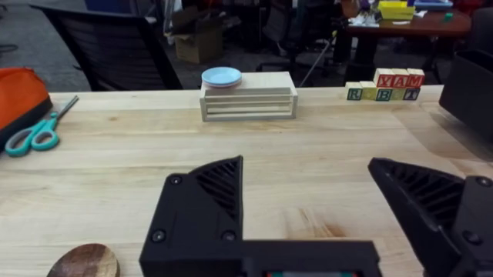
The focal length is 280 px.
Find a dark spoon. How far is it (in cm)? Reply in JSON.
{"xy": [83, 261], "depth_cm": 30.1}
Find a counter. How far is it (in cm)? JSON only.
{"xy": [323, 154], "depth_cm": 46.5}
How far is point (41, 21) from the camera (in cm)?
475.8
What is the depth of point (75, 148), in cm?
48.7
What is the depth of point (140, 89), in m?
1.028
